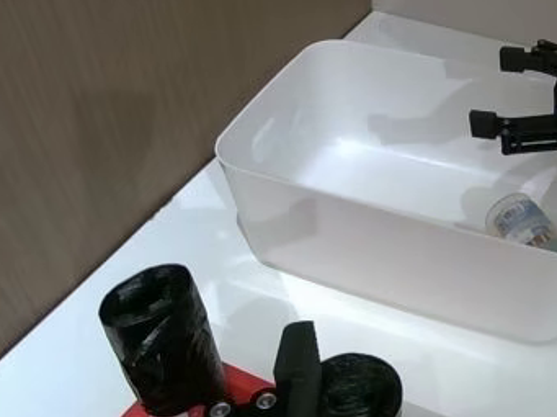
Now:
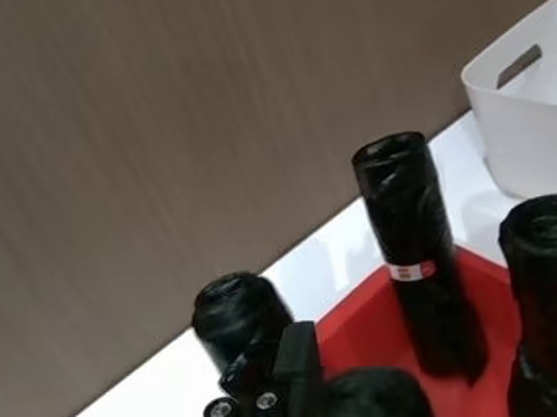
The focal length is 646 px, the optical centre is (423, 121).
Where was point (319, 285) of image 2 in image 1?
[45, 405]
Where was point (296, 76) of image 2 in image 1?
[1, 158]
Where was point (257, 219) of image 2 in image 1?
out of view
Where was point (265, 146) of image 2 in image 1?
out of view
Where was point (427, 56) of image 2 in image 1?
[166, 108]
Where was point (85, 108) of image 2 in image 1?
out of view
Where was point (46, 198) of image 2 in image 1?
out of view
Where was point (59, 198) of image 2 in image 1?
out of view
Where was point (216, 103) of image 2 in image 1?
out of view
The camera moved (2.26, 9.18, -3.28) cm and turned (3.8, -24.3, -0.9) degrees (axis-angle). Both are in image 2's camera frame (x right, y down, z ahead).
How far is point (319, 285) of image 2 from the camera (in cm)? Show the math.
Same point in image 1: (45, 405)
Lens distortion: small
Corrected for the turn = (45, 405) rotated by (-3.8, 24.3, 0.9) degrees = (345, 412)
Parallax in y = 412 - 285 = 127 px
Pixels from centre = 412 - 121 = 291 px
Depth = (focal length * move down - pixels from centre * move ahead) / parallax = (646 * 9.18 - 291 * (-3.28)) / 127 = (5930.28 - (-954.48)) / 127 = 6884.76 / 127 = 54.2 cm
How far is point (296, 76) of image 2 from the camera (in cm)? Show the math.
Same point in image 1: (1, 158)
Lens distortion: small
Corrected for the turn = (1, 158) rotated by (-3.8, 24.3, 0.9) degrees = (321, 189)
Parallax in y = 189 - 76 = 113 px
Pixels from centre = 189 - 121 = 68 px
Depth = (focal length * move down - pixels from centre * move ahead) / parallax = (646 * 9.18 - 68 * (-3.28)) / 113 = (5930.28 - (-223.04)) / 113 = 6153.32 / 113 = 54.5 cm
